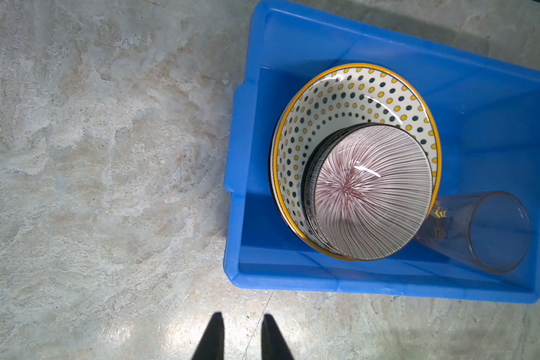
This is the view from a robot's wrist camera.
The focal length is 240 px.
Q: Lateral offset, tool tip to the dotted plate at (x=358, y=93), in mm? Format: JSON Count right as positive.
A: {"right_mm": 143}
Q: After a 340 mm push forward along its pointing axis, is the end effector still shy of the dotted plate at (x=358, y=93)? Format: JSON
A: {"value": false}
Q: How far in front of the end effector tip, along its axis, is the blue plastic bin at (x=490, y=101), in mm? Format: JSON
A: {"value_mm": 271}
